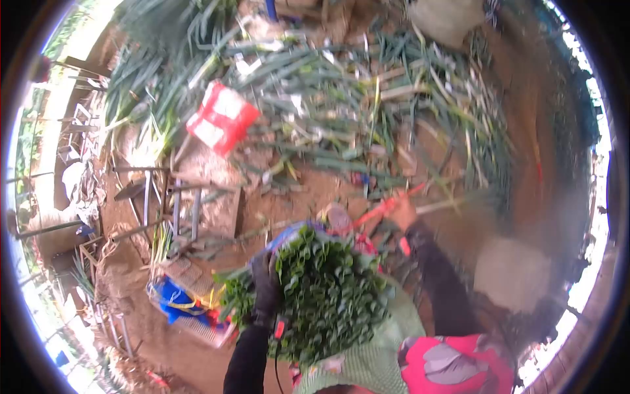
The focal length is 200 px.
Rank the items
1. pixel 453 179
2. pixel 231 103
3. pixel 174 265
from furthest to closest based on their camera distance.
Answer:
pixel 453 179 > pixel 174 265 > pixel 231 103

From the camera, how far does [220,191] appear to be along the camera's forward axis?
3.491 ft

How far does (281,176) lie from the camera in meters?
1.05

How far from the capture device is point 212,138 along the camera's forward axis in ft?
2.55

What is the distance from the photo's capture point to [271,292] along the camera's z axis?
432mm

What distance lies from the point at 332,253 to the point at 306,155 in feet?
2.24

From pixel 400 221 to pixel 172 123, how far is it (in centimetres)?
119.7

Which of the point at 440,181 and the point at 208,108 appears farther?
the point at 440,181

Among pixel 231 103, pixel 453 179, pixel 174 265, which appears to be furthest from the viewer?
pixel 453 179

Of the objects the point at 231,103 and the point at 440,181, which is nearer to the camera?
the point at 231,103

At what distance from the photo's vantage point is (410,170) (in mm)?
1084

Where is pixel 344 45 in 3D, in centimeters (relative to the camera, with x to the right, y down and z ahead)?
(17.5, -88.8, 94.0)

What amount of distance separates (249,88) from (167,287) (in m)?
1.25

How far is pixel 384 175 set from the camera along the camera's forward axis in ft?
3.54

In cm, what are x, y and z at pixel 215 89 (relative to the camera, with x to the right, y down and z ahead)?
(-44.9, -48.6, 74.6)

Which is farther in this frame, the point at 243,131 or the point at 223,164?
the point at 223,164

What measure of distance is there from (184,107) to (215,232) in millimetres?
748

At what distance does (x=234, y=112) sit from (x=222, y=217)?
60.1 cm

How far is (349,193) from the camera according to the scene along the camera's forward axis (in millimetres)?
1066

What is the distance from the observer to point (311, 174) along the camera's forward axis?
1.07m

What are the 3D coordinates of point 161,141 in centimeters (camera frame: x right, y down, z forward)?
(-88.9, -31.9, 89.4)

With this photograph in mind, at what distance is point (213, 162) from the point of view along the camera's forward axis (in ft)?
3.43

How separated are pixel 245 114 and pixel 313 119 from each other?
12.68 inches
